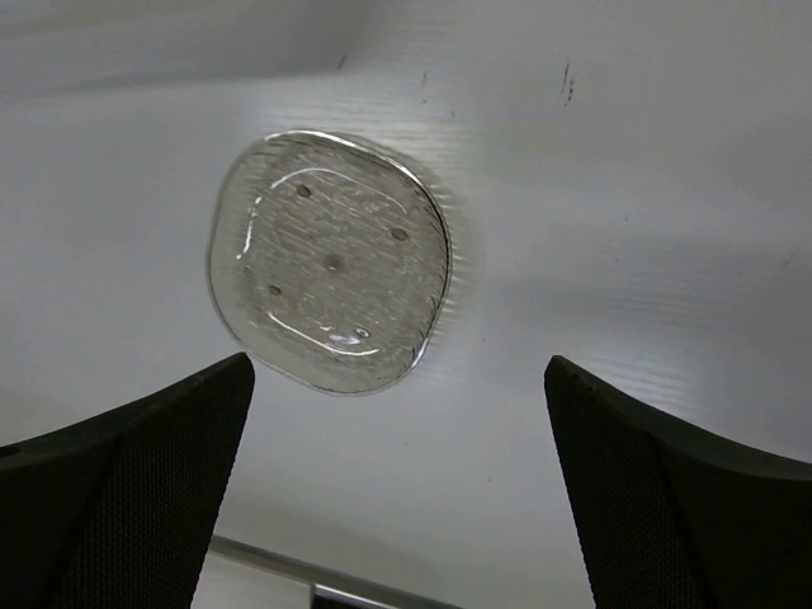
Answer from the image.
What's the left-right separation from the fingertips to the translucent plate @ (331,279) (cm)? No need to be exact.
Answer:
Left 5 centimetres.
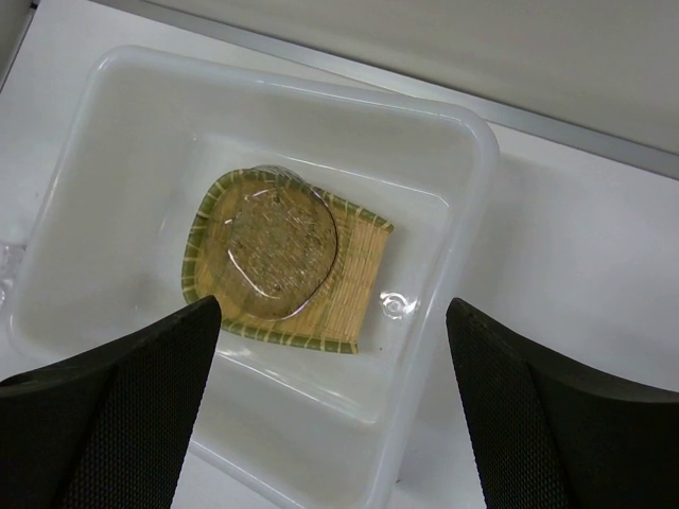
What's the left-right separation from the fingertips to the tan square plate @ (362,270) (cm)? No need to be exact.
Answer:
Right 2 centimetres.
